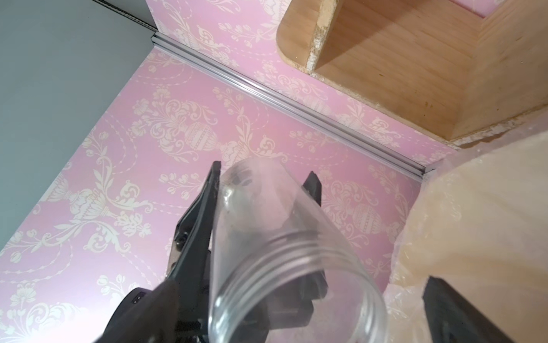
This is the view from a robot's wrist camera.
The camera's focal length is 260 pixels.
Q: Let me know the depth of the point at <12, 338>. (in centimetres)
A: 68.3 centimetres
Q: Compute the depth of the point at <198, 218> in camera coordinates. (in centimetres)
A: 16.4 centimetres
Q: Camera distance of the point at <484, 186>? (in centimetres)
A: 20.2 centimetres
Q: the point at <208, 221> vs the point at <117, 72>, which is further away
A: the point at <117, 72>
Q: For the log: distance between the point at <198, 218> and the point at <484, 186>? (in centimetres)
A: 22.4 centimetres
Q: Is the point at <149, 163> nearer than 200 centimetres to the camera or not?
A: yes
